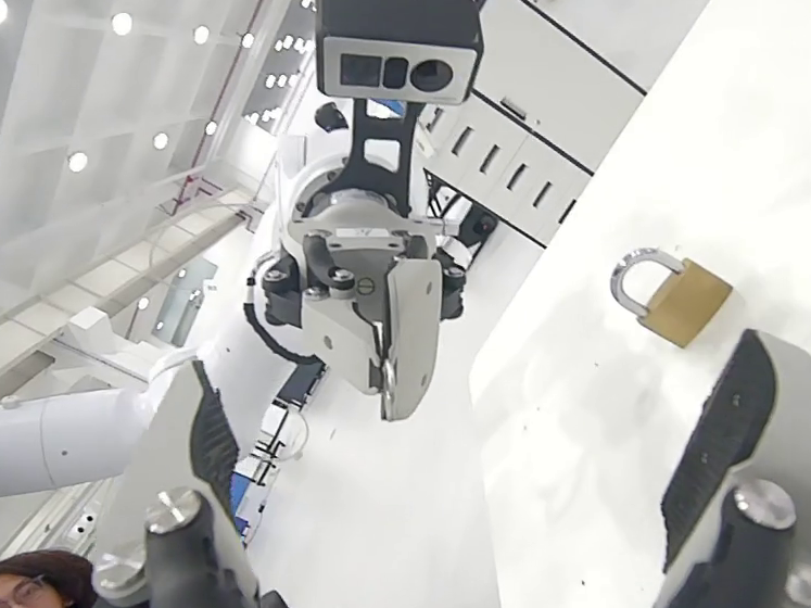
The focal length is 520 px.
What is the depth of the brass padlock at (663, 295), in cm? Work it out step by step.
Actual size ≈ 4.2 cm
Opposite edges: (644, 327), (685, 260)
Size in pixels = √((685 - 644)² + (327 - 260)²) = 79 px
Depth = focal length · actual size / size in pixels = 520 · 4.2 / 79 = 27.6 cm
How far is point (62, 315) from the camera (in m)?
4.67
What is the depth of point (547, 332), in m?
0.47
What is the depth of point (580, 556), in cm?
28.9
